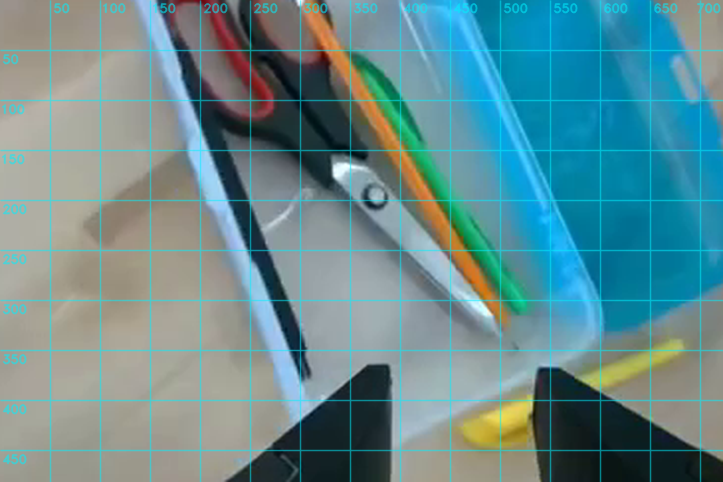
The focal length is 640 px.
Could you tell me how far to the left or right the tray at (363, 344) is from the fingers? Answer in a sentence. I need to move sideways to line up with the tray at (363, 344), and the move is 3 centimeters to the left.
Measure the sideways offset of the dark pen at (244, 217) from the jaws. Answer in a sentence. Taken left-right from the claw, the dark pen at (244, 217) is located 7 centimeters to the left.
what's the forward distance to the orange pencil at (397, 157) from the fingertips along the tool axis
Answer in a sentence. Along the tool axis, the orange pencil at (397, 157) sits beyond the tool tip by 18 centimeters.
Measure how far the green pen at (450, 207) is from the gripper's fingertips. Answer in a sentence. From the end effector fingertips to the green pen at (450, 207) it is 18 centimeters.
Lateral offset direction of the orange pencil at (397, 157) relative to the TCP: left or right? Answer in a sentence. In the photo, the orange pencil at (397, 157) is found to the left of the gripper.
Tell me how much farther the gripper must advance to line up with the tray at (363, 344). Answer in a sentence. The tray at (363, 344) lies ahead of the gripper tips, along the gripper axis, by 14 centimeters.
